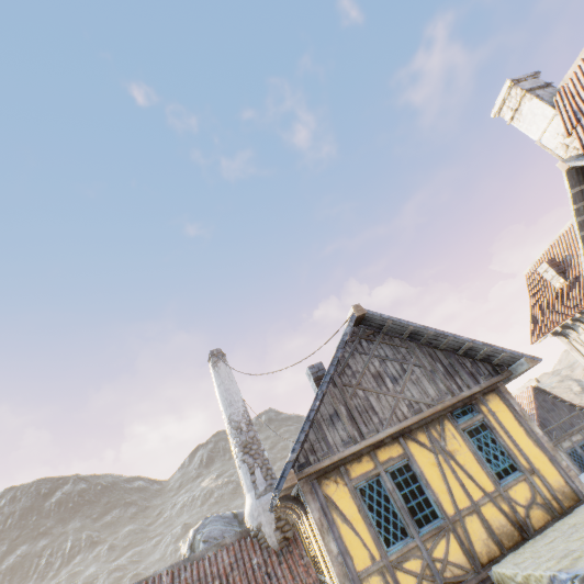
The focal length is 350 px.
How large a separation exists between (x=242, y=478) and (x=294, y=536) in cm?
244

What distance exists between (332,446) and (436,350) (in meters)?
3.86

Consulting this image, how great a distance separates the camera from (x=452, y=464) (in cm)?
804

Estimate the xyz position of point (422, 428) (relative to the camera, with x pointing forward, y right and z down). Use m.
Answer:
(8.46, 3.11, 3.28)

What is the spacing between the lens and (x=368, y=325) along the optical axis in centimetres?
962

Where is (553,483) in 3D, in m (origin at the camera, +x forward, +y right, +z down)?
(7.97, 5.87, 4.31)

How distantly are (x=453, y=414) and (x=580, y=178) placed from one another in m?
7.86

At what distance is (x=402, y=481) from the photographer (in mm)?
7759

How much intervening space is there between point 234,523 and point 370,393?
14750 millimetres

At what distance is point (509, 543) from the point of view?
724 centimetres

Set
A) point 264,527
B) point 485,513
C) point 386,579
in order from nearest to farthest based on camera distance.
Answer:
point 386,579 < point 485,513 < point 264,527

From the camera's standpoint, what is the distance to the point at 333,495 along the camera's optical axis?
7494 mm

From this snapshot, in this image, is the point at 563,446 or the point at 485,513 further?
the point at 563,446

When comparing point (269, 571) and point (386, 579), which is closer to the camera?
point (386, 579)

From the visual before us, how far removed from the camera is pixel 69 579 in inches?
2462

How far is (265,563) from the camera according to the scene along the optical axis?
33.5 ft

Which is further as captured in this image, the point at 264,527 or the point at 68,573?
the point at 68,573

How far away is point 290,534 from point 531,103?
55.8 ft

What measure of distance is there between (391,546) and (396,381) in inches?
134

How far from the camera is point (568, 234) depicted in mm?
14390

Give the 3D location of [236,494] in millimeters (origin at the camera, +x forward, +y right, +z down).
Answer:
(79820, -12601, 46094)

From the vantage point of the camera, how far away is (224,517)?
1889 centimetres

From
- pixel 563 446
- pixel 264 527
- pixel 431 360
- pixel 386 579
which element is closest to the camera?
pixel 386 579
